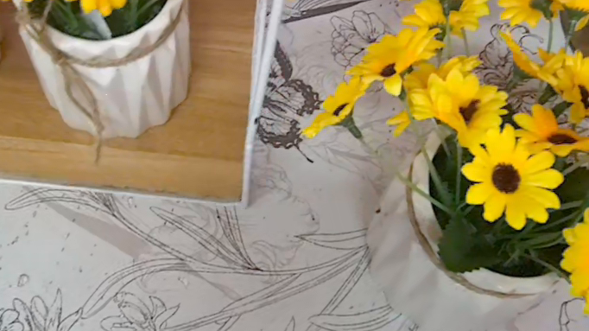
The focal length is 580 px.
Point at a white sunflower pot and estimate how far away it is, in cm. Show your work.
Position in the image: (124, 78)
Endpoints: (42, 90), (189, 55)
Size in pixels = sqrt((189 - 42)**2 + (90 - 55)**2) = 151 px
True size ~ 8.1 cm
Distance from the camera = focal length * true size / size in pixels = 580 * 8.1 / 151 = 31.1 cm
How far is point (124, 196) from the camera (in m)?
0.343
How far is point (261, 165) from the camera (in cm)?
36.1
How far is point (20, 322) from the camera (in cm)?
30.6
